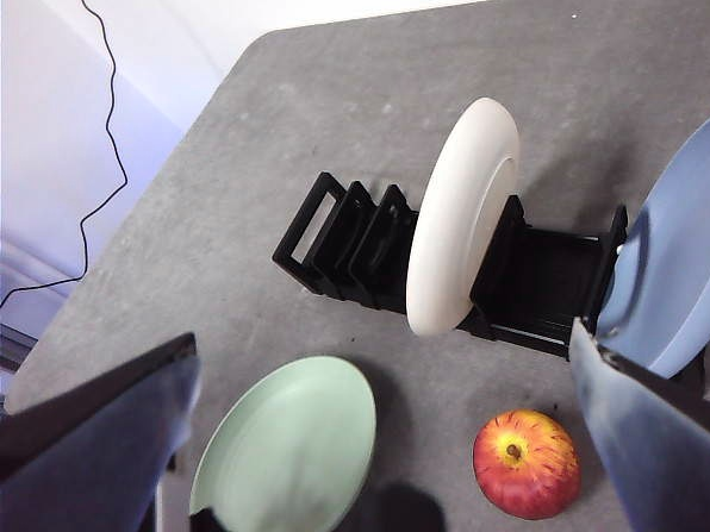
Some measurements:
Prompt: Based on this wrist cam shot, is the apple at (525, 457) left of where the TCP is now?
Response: no

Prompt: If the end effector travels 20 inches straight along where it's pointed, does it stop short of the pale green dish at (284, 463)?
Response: no

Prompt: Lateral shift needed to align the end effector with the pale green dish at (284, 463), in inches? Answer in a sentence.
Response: The lateral shift required before the jaws line up with the pale green dish at (284, 463) is 4.0 inches to the left.

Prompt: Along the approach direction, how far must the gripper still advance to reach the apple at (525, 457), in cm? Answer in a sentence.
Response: Looking down the gripper's axis, the fingertips are behind the apple at (525, 457) by 17.6 centimetres.

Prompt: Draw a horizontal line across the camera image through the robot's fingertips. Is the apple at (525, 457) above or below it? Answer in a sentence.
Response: The apple at (525, 457) appears below the robot's fingertips in the camera image.

